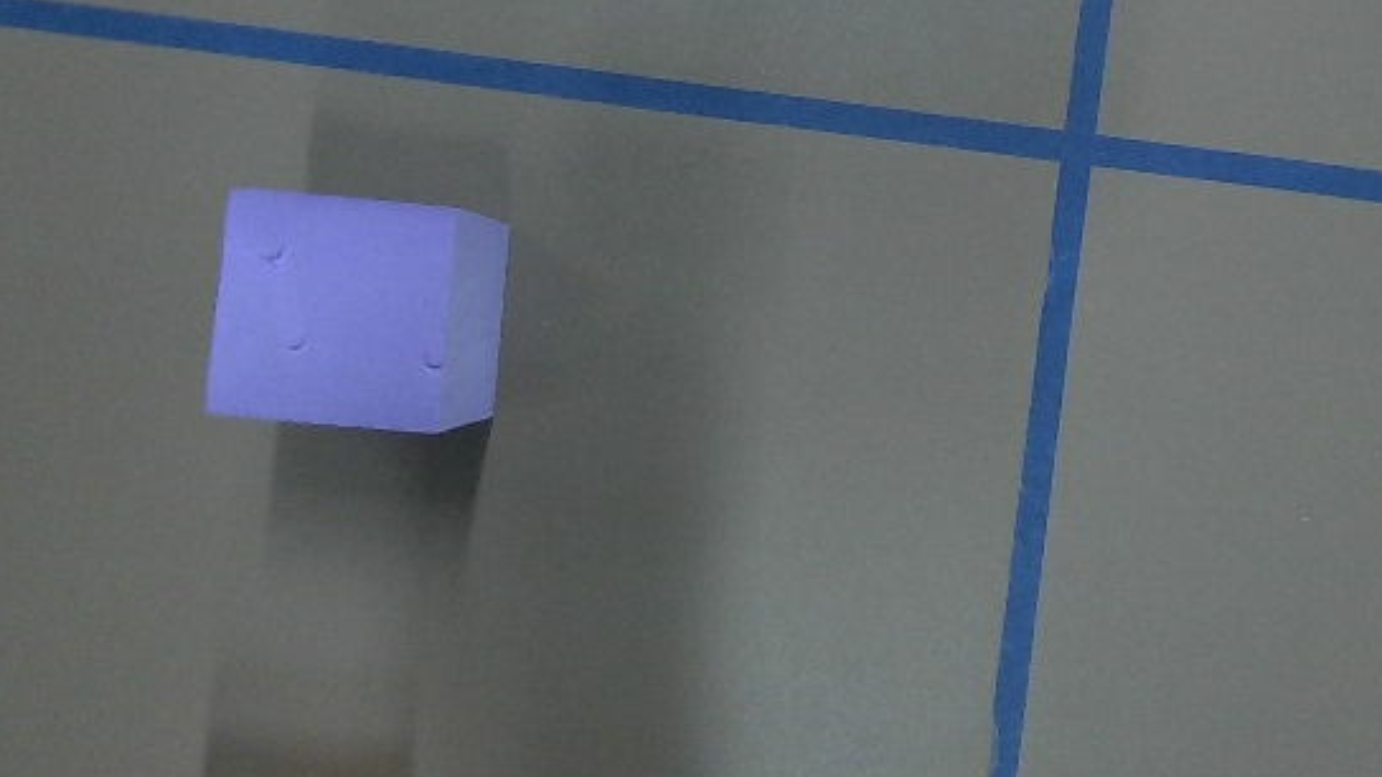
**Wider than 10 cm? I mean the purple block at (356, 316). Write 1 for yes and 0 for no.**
0

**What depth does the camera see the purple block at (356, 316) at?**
~307 mm

